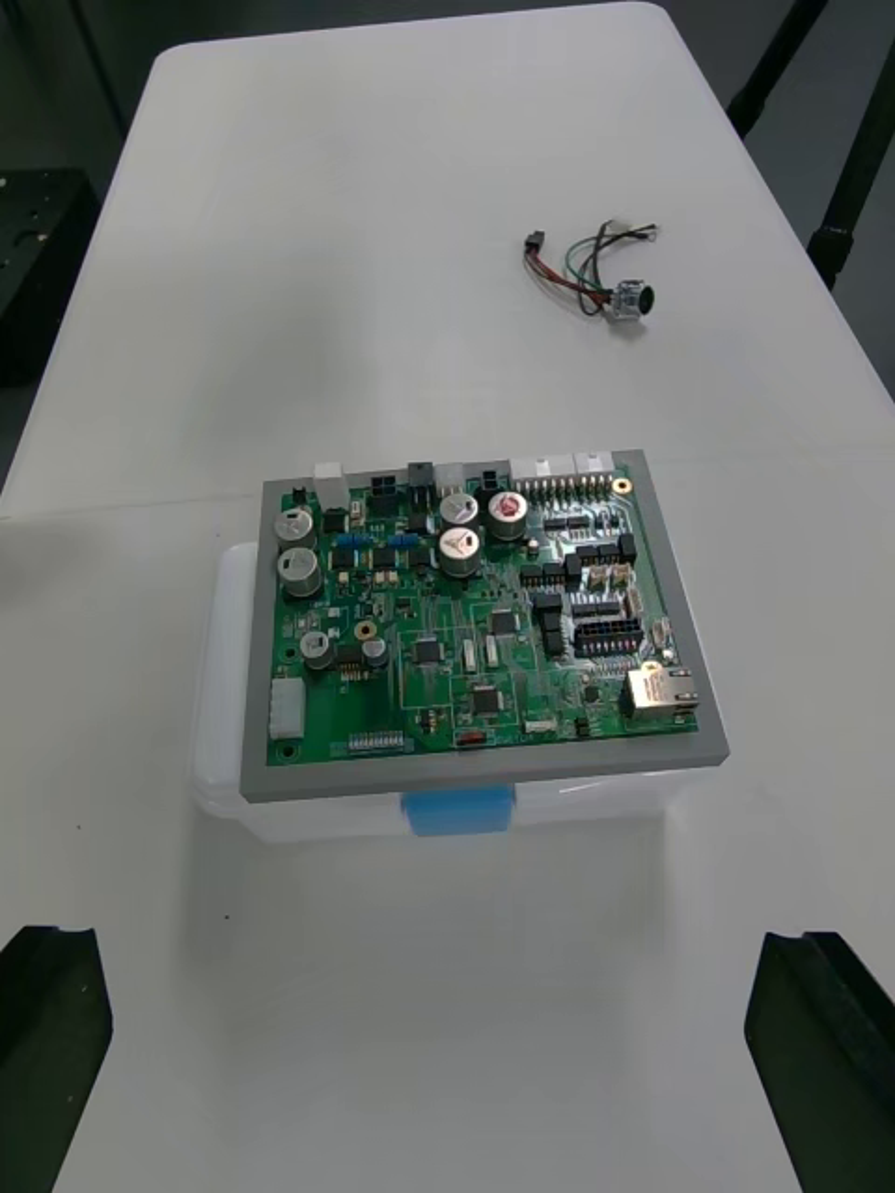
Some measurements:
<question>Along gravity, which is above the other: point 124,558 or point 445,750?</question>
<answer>It's point 445,750.</answer>
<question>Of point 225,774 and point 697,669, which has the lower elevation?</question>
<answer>It's point 225,774.</answer>
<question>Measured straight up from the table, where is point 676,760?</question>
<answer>Its height is 144 millimetres.</answer>
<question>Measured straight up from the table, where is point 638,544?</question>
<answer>Its height is 151 millimetres.</answer>
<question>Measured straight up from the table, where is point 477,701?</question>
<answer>Its height is 148 millimetres.</answer>
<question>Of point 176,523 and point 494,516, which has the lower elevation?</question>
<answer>It's point 176,523.</answer>
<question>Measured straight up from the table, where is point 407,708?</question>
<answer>It's 148 millimetres up.</answer>
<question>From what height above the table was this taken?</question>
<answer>It's 422 millimetres up.</answer>
